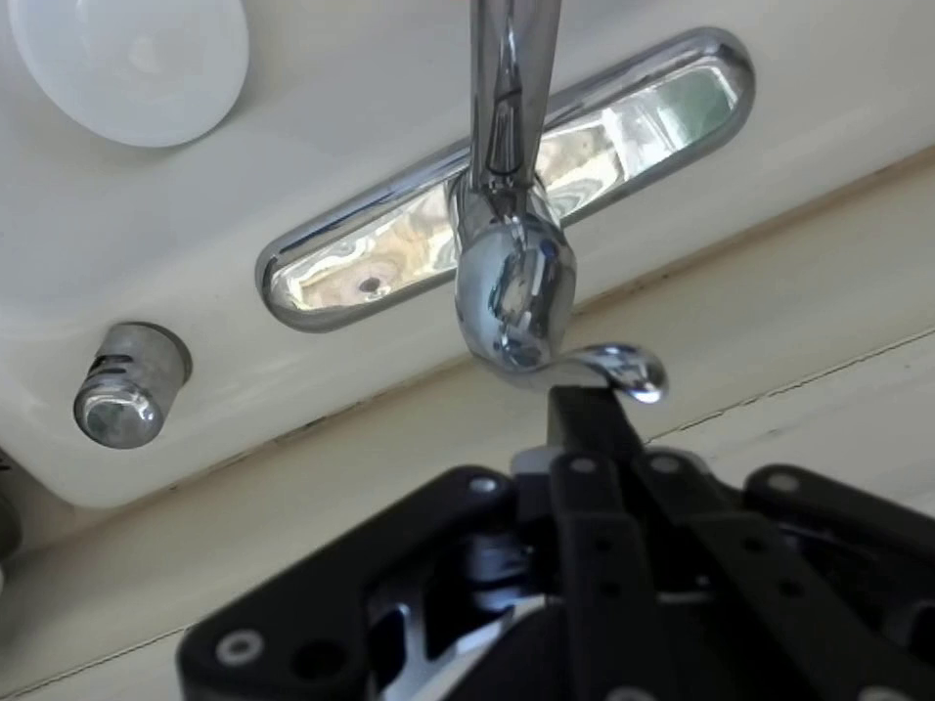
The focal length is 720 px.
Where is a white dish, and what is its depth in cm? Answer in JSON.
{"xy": [132, 65], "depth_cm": 44.5}
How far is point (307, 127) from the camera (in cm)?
43.2
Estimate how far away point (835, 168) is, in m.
0.35
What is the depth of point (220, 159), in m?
0.45
